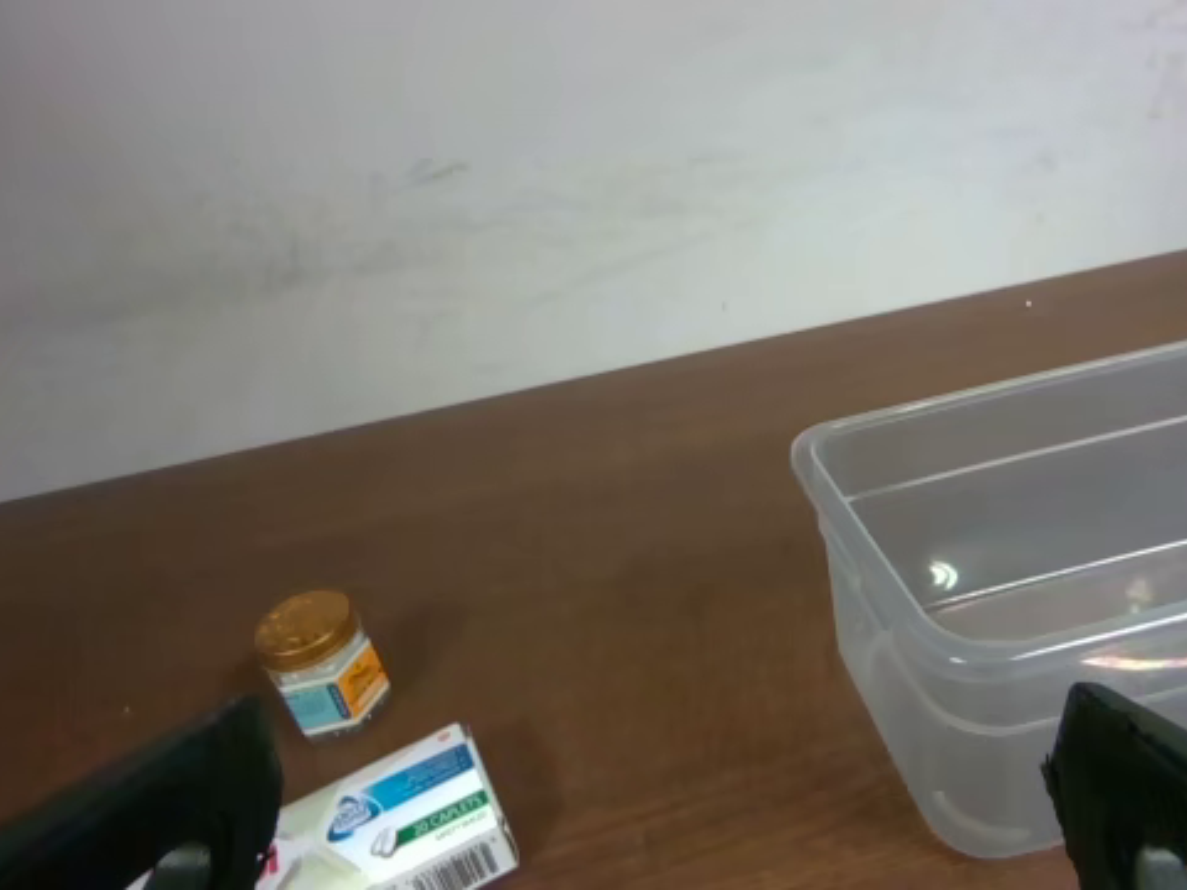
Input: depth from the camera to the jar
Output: Around 314 mm.
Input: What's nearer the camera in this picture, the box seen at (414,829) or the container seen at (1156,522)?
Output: The box.
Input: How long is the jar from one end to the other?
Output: Around 59 mm.
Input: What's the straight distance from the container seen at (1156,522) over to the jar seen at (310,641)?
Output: Around 357 mm.
